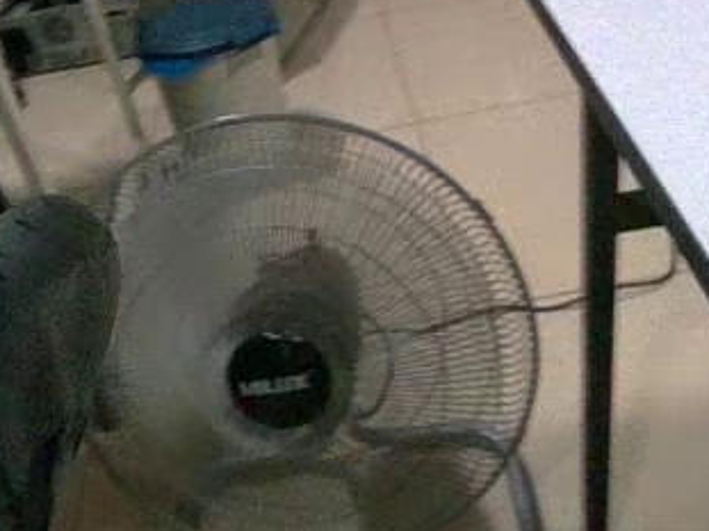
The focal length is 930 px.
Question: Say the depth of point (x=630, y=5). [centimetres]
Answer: 48.1 cm

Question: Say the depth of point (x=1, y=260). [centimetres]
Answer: 8.1 cm

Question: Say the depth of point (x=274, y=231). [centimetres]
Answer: 87.2 cm

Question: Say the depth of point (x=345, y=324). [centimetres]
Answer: 86.9 cm

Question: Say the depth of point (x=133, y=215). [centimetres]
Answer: 85.6 cm

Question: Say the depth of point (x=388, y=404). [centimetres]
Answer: 89.0 cm

